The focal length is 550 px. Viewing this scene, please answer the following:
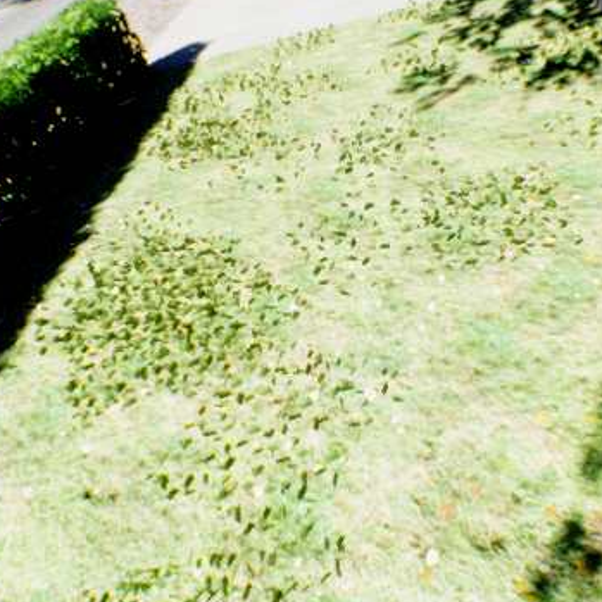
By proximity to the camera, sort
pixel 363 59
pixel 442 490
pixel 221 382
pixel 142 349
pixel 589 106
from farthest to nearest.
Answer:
1. pixel 363 59
2. pixel 589 106
3. pixel 142 349
4. pixel 221 382
5. pixel 442 490

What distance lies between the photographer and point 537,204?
17.6 ft

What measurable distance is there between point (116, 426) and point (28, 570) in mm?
1123

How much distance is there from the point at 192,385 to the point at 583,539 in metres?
3.28

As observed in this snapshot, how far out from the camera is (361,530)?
375cm

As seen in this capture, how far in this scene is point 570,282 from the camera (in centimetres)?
454

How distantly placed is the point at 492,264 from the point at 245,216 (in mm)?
3230

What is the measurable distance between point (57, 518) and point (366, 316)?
285 cm

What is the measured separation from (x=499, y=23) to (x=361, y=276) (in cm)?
670

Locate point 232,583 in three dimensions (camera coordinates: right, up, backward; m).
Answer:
(-0.40, -1.75, -3.81)

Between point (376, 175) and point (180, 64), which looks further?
point (180, 64)

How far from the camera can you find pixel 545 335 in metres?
4.26

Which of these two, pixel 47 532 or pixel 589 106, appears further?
pixel 589 106

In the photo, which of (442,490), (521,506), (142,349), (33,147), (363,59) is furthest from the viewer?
(363,59)

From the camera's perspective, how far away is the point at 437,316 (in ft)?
15.6

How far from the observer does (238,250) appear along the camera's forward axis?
644 cm

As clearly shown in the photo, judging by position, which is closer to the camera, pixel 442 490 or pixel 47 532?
pixel 442 490

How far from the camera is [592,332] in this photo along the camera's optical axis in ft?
13.6

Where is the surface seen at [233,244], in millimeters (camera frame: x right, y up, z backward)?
(-764, 700, -6579)

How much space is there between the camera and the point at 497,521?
3474 mm

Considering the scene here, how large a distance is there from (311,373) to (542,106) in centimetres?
478

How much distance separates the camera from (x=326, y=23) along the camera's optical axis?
11891 mm

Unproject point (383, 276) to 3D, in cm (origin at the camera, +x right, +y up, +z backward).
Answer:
(82, 25, -535)
